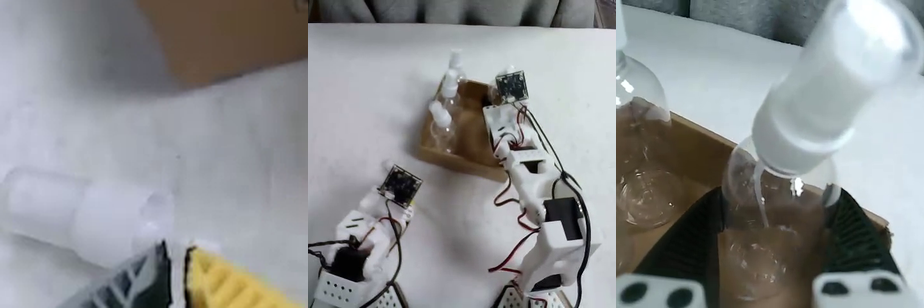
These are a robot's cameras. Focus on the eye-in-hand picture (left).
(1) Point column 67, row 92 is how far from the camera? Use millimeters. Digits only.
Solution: 211
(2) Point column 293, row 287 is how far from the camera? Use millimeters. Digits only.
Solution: 168
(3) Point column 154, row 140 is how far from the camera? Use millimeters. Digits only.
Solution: 196
